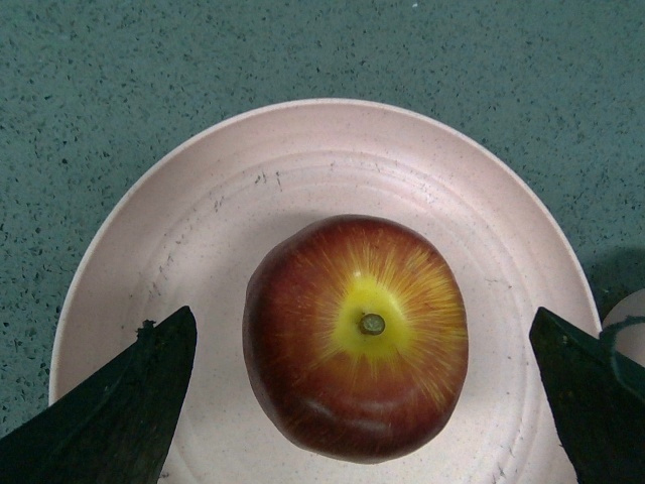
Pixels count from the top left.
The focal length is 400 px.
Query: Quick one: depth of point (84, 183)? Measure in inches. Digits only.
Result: 7.3
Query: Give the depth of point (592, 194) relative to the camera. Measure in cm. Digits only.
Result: 23.3
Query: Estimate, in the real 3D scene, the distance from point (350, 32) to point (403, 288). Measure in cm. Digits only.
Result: 17.6
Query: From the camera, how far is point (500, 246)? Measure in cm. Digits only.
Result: 19.7
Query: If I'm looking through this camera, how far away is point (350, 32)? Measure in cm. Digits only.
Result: 23.0
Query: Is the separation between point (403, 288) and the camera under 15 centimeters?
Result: Yes
